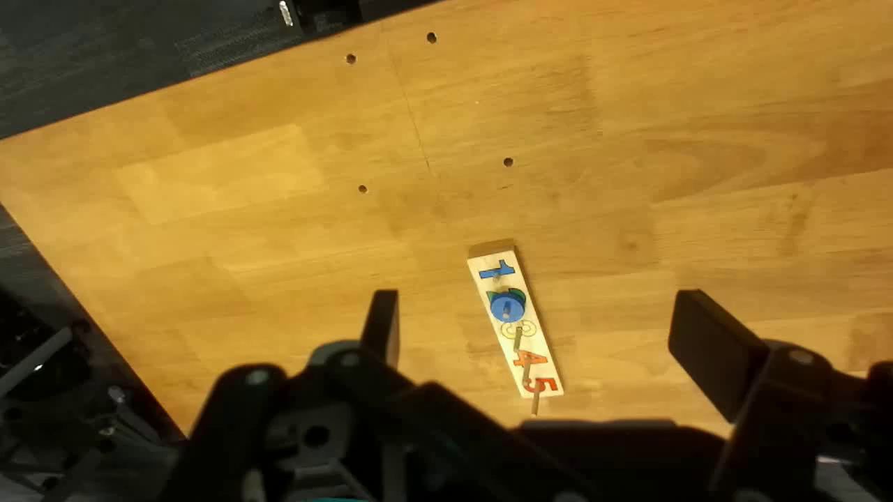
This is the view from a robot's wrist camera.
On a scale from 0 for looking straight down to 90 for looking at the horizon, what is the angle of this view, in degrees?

35

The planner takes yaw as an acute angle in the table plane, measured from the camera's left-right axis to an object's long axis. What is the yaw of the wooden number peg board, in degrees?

69

